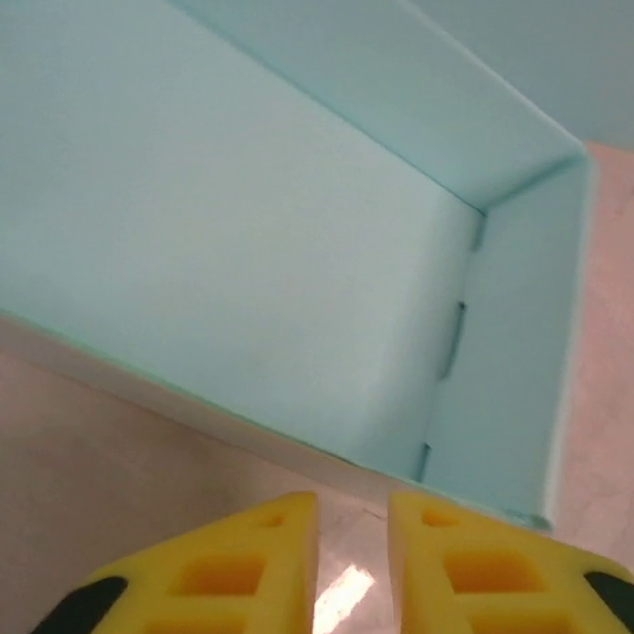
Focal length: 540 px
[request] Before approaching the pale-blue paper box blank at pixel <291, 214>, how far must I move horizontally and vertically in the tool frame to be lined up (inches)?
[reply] 0.6 to the left, 1.3 up
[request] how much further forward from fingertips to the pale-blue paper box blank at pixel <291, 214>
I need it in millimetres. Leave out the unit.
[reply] 75
